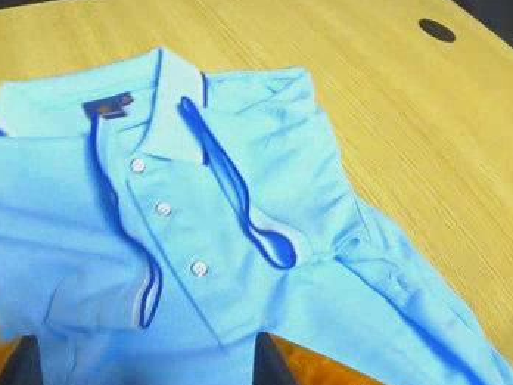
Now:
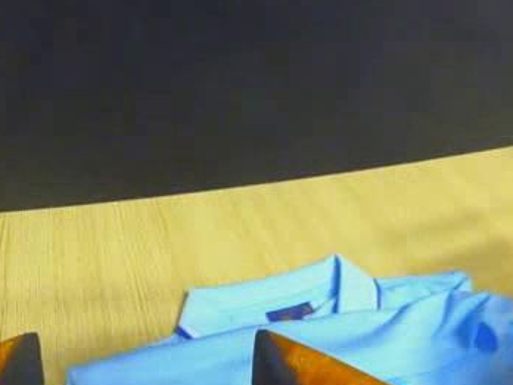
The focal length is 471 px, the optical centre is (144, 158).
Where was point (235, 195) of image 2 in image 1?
[62, 7]
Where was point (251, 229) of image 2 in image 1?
[75, 35]
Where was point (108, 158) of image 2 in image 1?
out of view
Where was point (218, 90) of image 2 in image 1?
out of view
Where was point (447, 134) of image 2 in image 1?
out of view
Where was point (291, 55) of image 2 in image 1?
out of view
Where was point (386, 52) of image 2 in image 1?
out of view
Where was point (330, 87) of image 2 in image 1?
out of view
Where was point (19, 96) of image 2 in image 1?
out of view
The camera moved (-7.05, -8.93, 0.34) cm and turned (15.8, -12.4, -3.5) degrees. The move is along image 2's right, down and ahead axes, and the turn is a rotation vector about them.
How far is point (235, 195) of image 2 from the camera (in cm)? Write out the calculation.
In image 1: (62, 7)
Lens distortion: too large to triangulate
Depth by eye ~ 49.3 cm
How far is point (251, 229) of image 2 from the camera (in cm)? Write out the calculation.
In image 1: (75, 35)
Lens distortion: too large to triangulate
Depth by eye ~ 45.3 cm
